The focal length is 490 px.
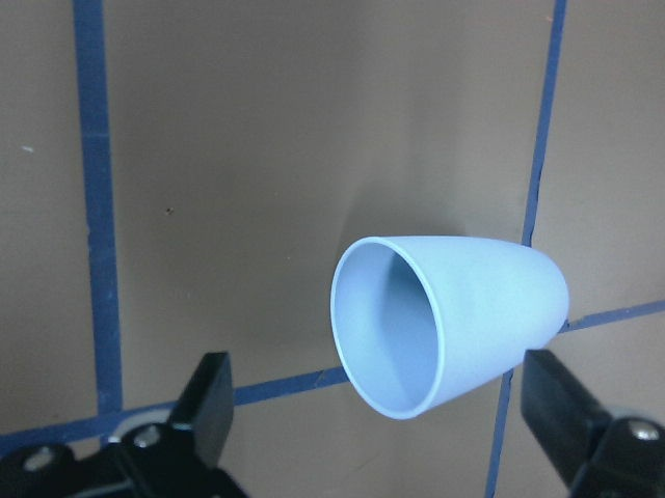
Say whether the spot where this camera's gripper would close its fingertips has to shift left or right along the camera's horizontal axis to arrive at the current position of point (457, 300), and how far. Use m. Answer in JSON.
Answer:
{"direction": "right", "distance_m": 0.034}

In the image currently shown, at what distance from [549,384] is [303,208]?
13.9 cm

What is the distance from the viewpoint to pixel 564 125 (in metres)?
0.300

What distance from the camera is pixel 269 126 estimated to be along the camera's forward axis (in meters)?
0.215

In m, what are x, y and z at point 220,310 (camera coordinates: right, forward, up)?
(-0.055, 0.224, -0.029)

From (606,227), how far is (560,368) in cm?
25.0

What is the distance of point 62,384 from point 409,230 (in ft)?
0.582

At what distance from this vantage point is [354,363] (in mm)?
242

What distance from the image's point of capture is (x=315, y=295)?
246mm

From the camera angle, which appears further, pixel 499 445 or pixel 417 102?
pixel 499 445

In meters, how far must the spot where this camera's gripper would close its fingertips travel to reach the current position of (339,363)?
0.106

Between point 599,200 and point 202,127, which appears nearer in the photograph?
point 202,127

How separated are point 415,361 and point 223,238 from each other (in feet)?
0.375

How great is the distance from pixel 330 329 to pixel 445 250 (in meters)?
0.083

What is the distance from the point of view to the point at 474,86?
0.858 ft

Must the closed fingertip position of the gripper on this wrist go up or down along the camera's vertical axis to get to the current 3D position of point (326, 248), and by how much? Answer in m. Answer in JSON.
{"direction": "up", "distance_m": 0.038}

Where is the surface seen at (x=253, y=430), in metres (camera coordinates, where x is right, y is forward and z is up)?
(-0.044, 0.246, -0.093)

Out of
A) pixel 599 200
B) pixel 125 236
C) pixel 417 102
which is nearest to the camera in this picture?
pixel 125 236

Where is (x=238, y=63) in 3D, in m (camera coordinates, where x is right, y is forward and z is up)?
(-0.043, 0.204, 0.077)

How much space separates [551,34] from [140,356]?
277mm

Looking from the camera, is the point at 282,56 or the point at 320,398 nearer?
the point at 282,56

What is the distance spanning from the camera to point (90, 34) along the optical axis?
0.584 feet

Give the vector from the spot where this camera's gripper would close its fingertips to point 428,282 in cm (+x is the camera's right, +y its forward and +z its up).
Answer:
(2.2, 2.5, 2.5)

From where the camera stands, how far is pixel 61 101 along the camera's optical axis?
178mm

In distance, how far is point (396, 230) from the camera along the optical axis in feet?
0.852

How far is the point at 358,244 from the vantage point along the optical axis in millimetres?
224

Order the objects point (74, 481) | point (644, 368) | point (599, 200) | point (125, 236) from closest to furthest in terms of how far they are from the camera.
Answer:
point (74, 481) < point (125, 236) < point (599, 200) < point (644, 368)
